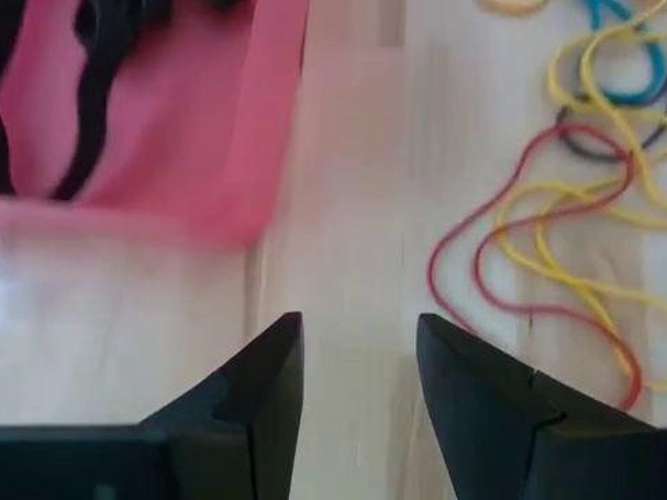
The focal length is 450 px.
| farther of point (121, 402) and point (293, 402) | point (121, 402) |
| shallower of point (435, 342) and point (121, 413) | point (435, 342) |
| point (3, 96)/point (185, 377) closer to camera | point (185, 377) |
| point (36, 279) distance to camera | 188mm |
